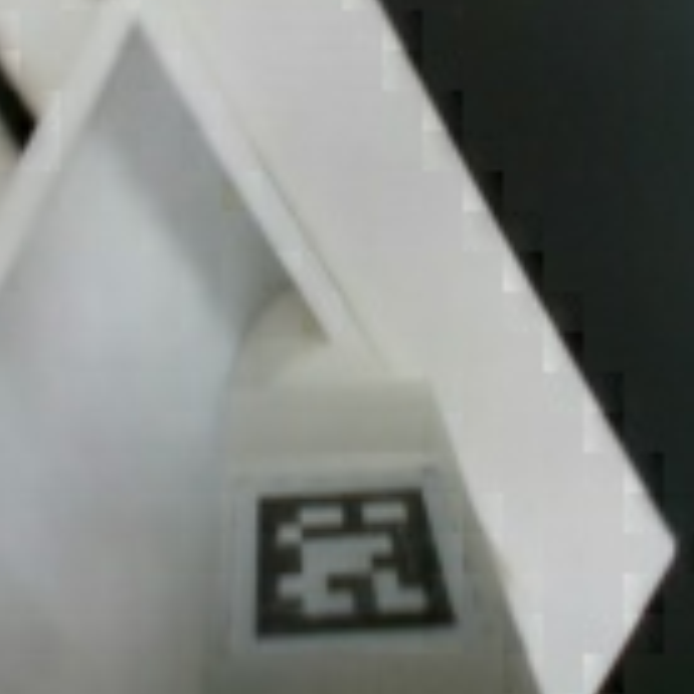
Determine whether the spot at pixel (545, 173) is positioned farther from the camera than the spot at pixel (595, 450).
Yep
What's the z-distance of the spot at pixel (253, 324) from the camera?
14.0 cm
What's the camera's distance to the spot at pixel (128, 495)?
14.5 cm
